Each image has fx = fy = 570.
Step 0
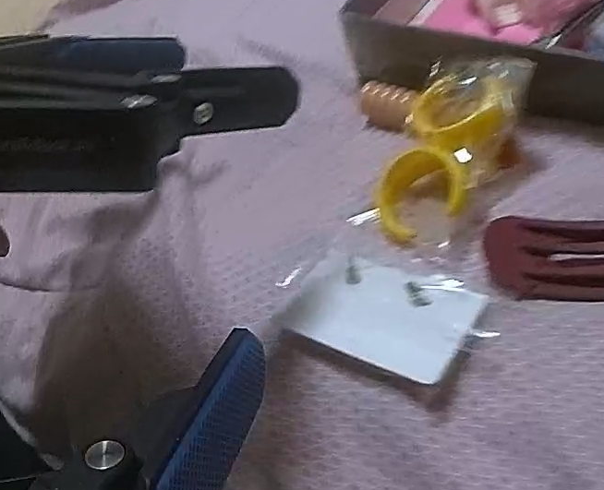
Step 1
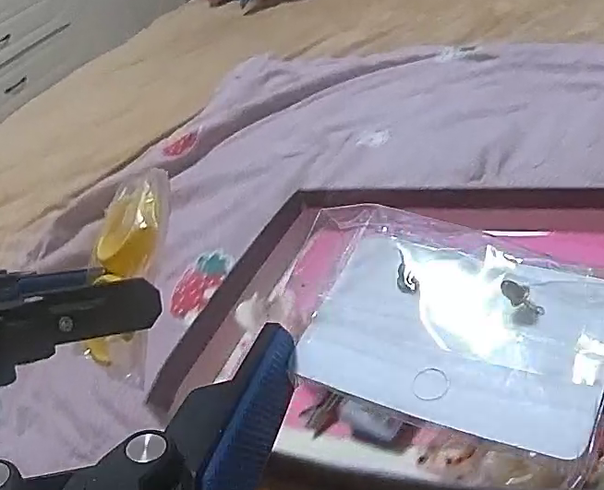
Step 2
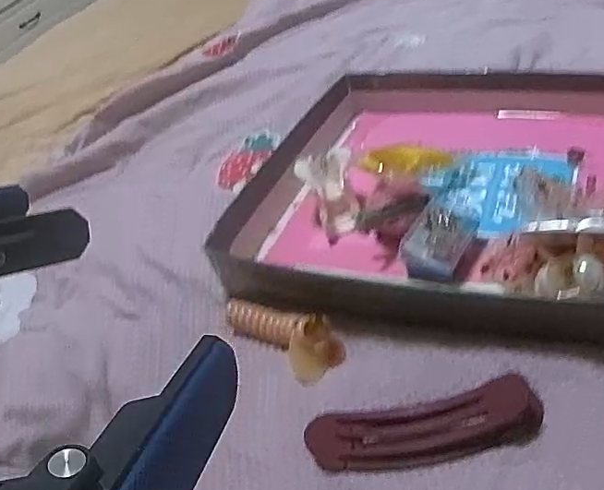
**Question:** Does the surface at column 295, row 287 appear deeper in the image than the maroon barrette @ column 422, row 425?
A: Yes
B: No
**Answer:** A

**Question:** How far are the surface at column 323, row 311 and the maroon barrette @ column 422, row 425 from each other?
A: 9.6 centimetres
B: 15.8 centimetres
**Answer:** A

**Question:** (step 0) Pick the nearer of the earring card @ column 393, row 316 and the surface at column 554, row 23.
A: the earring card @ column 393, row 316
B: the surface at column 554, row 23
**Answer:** A

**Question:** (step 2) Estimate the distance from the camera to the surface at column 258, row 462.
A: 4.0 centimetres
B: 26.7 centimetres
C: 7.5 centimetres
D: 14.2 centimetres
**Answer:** B

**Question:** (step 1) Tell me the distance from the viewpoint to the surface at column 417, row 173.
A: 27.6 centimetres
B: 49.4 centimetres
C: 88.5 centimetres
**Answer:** B

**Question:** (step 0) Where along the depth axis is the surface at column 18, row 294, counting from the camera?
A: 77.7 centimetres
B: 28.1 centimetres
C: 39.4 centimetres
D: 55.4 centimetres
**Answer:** B

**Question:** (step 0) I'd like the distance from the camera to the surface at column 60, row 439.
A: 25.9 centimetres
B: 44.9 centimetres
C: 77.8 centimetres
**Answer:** A

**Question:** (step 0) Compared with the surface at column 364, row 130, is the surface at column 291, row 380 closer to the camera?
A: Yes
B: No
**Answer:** A

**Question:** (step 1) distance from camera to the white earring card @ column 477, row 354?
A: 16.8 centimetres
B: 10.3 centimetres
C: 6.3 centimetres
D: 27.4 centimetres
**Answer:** B

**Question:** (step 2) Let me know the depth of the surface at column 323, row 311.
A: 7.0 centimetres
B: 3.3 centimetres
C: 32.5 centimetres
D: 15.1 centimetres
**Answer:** C

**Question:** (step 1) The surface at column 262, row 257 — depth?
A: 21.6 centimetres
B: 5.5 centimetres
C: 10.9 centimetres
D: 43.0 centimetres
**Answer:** D

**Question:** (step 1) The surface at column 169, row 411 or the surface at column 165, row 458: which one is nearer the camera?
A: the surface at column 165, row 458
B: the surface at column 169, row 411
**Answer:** A

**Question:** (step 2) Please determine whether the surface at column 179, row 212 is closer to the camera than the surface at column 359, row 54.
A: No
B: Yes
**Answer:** B

